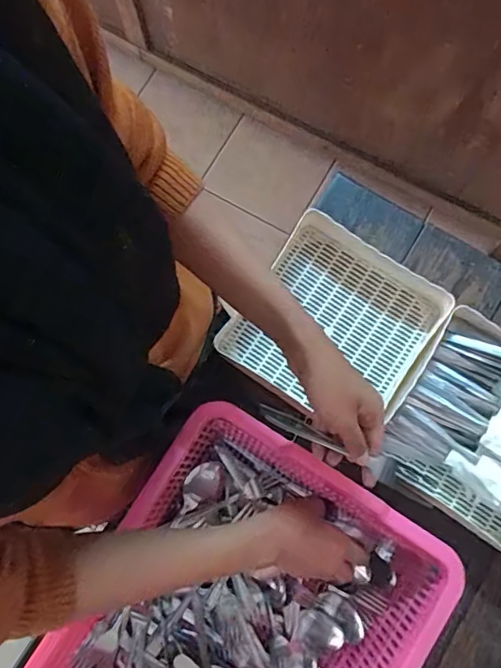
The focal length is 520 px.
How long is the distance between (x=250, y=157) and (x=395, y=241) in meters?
0.894

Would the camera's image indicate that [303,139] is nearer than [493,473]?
No

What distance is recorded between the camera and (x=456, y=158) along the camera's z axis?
1.179 m

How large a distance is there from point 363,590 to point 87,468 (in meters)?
0.345

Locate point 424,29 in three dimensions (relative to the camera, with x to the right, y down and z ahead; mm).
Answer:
(317, -554, 949)

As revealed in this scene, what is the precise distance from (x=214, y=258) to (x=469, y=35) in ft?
2.573

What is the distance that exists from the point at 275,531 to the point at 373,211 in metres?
0.436

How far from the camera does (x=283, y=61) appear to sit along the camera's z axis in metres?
1.202

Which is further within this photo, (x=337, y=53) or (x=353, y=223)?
(x=337, y=53)

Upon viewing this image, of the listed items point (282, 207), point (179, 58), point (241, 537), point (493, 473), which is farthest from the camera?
point (282, 207)

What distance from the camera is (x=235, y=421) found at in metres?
0.529

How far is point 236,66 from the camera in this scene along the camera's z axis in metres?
1.274

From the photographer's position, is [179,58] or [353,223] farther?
[179,58]

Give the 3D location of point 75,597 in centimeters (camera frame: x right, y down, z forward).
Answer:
(-12.6, 19.0, 37.5)

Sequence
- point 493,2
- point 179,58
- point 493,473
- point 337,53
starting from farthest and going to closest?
point 179,58
point 337,53
point 493,2
point 493,473

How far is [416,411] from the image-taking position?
2.055 feet

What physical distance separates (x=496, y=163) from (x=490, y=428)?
75.8cm

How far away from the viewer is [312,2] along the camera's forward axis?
3.359 ft

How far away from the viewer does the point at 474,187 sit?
1.210 meters

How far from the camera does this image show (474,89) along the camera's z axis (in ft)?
3.299

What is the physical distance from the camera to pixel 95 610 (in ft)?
1.269

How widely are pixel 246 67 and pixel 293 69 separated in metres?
0.124

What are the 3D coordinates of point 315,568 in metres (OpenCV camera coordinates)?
(0.062, 0.225, 0.499)
